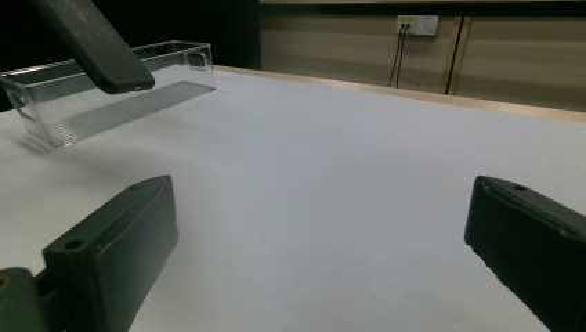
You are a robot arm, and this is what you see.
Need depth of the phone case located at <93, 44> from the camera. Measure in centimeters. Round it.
24 cm

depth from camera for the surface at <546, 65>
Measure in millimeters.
1220 mm

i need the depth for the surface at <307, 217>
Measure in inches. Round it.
9 in

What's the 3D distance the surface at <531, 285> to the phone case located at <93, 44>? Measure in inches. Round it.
12 in

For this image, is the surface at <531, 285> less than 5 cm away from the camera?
no

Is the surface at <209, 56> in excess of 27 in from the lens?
no

